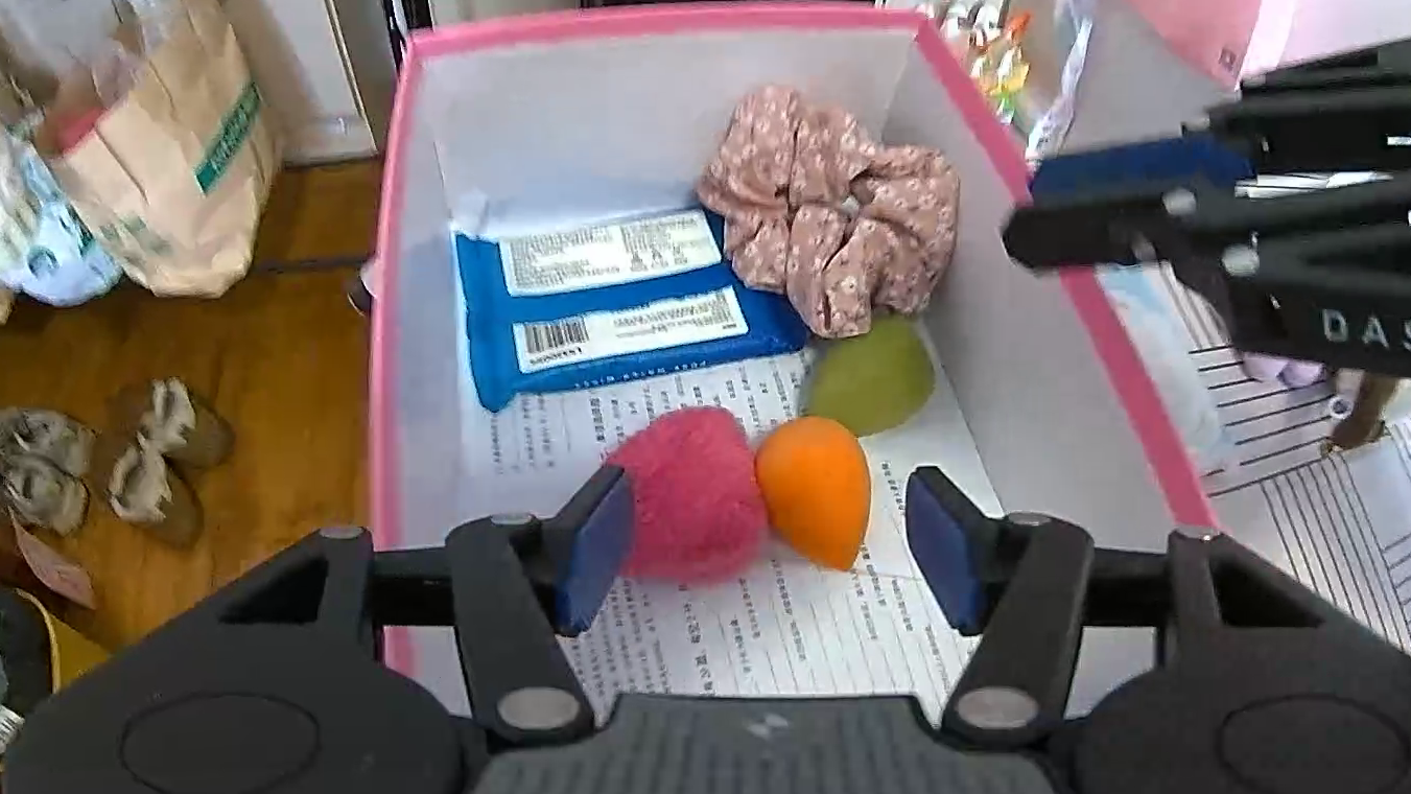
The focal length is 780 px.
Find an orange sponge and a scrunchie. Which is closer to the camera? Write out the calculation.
Orange sponge: pixel (813, 487), depth: about 25.4 cm
Scrunchie: pixel (831, 206), depth: about 30.1 cm
Compare the depths: 25.4 < 30.1
Closer to the camera: orange sponge
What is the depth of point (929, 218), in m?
0.292
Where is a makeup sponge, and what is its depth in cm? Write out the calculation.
Position in the image: (874, 362)
Endpoints: (799, 412), (931, 352)
Size in the image = sqrt((931 - 799)^2 + (412 - 352)^2) = 145 px
True size: about 5.4 cm
Depth = focal length * true size / size in the image = 780 * 5.4 / 145 = 29.0 cm
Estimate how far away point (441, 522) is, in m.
0.205
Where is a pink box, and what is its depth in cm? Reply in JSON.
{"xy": [654, 22], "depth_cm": 27.5}
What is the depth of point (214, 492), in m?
0.857
